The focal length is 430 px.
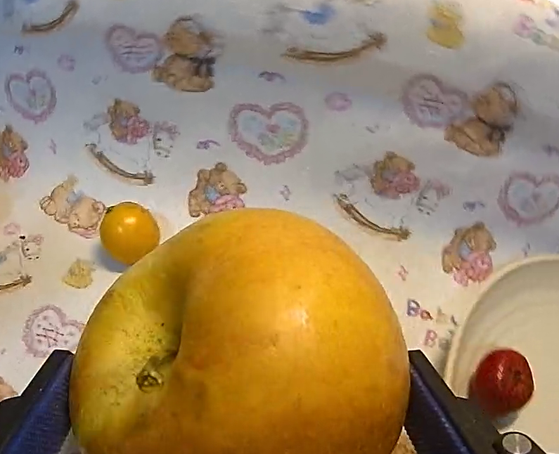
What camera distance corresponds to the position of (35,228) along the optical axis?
0.204 metres

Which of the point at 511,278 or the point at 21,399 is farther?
the point at 511,278

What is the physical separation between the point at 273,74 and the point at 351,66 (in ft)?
0.108

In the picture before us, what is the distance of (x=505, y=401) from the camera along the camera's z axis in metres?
0.140

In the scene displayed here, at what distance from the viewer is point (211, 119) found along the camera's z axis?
7.61 inches

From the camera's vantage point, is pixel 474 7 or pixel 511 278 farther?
pixel 511 278

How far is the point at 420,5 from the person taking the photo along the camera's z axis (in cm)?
14.2

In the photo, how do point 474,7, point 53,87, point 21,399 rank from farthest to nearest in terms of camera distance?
1. point 53,87
2. point 474,7
3. point 21,399

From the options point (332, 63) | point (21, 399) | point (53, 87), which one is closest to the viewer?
point (21, 399)

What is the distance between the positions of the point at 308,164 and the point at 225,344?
13.5cm

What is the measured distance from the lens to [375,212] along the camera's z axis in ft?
0.681

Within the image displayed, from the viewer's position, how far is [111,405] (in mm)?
80

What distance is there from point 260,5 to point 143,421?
0.486 feet

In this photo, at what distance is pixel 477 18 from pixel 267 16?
3.25 inches

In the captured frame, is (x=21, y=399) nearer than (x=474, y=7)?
Yes

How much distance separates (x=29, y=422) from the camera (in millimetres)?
72

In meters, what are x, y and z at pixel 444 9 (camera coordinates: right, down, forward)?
(0.064, -0.082, 0.141)

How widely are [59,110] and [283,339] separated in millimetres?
191

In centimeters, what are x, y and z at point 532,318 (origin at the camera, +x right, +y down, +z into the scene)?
(12.5, 4.4, 18.2)

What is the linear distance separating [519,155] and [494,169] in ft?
0.047

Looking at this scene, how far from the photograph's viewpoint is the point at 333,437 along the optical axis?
73 millimetres

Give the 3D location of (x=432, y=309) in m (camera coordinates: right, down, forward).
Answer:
(0.074, 0.039, 0.196)

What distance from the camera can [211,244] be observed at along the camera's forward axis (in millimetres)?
91
